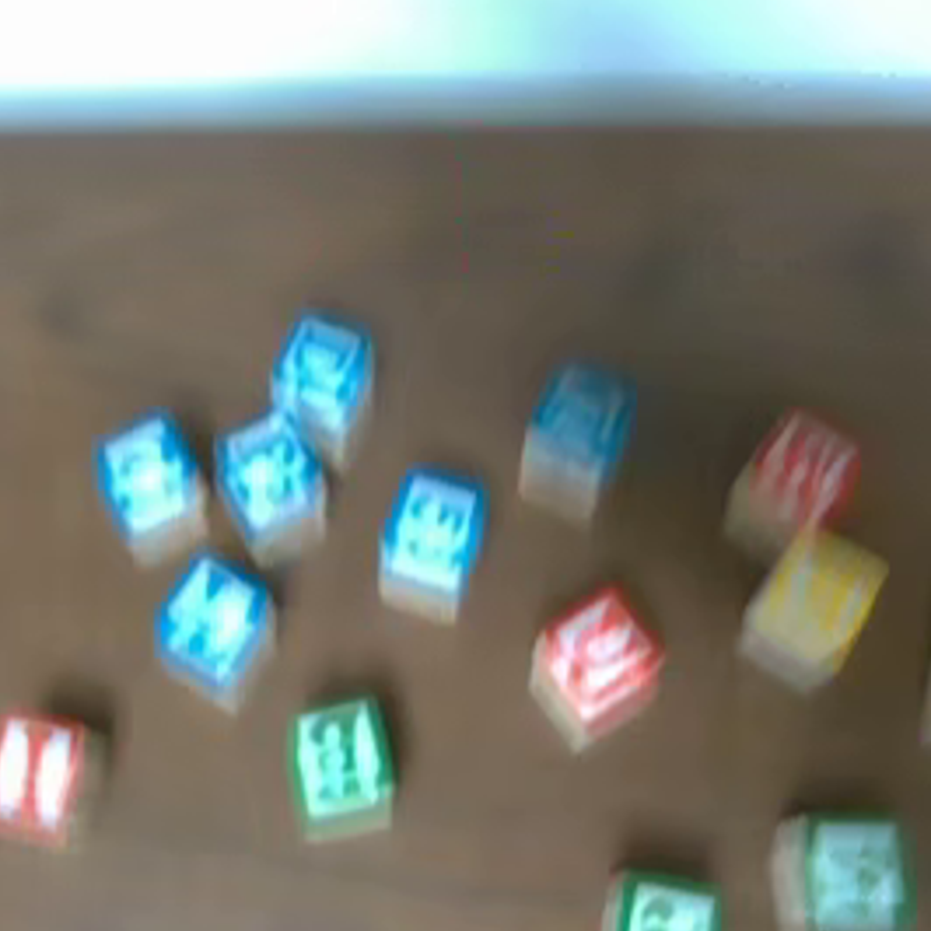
Question: Straight-line distance, the yellow-faced cube at (803, 614) to the red-faced cube at (796, 481)?
Answer: 0.046 m

Question: Give the depth of the yellow-faced cube at (803, 614) relative to the camera.
Answer: 0.374 m

Question: How wide is the red-faced cube at (796, 481), for grasping purposes?
Answer: 0.032 m

Question: Width of the yellow-faced cube at (803, 614) please.
Answer: 0.033 m

Question: Estimate the distance from the camera to the red-faced cube at (796, 481).
Answer: 0.388 m

Question: what length is the red-faced cube at (796, 481)
Answer: 0.052 m

